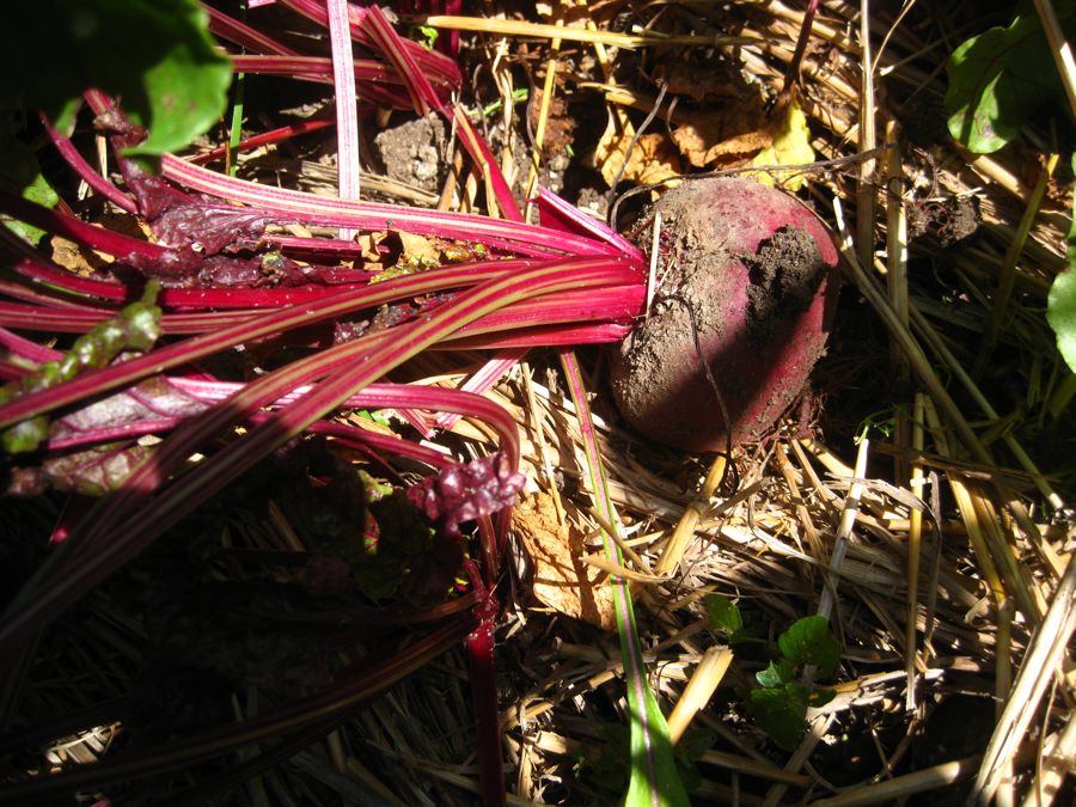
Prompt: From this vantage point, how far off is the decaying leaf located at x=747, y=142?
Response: Approx. 38 centimeters.

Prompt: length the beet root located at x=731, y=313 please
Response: Approx. 10 centimeters.

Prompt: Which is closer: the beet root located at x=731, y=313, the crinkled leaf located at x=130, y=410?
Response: The crinkled leaf.

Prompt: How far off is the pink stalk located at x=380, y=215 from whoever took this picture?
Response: Approx. 33 centimeters.

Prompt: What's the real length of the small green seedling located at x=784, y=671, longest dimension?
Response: Approx. 5 centimeters.

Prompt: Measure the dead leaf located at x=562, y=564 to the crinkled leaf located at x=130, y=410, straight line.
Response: Approx. 15 centimeters.

